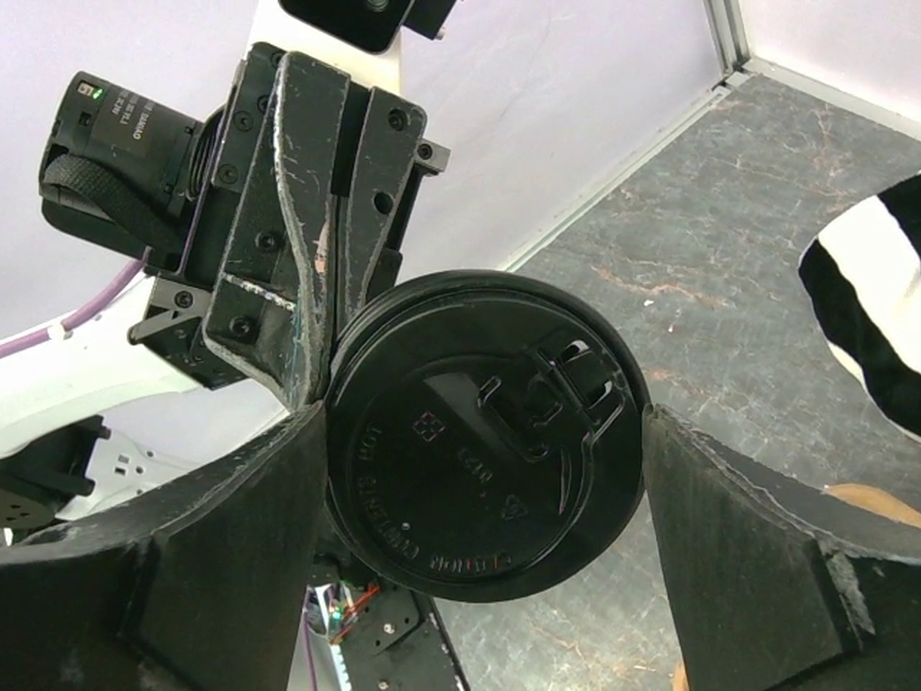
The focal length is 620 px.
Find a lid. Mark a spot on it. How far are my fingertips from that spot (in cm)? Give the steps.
Where the fingertips would meet: at (485, 417), depth: about 15.0 cm
Lid: at (488, 395), depth: about 15.1 cm
Forward = object depth - fingertip depth = 15.1 - 15.0 = 0.1 cm
Right of the fingertips: about 0.1 cm
Down from the fingertips: about -0.5 cm
Distance = sqrt(forward^2 + right^2 + down^2) = sqrt(0.1^2 + 0.1^2 + (-0.5)^2) = 0.5 cm
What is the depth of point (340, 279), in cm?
18.2
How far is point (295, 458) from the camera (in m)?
0.119
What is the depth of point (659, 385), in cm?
65.4
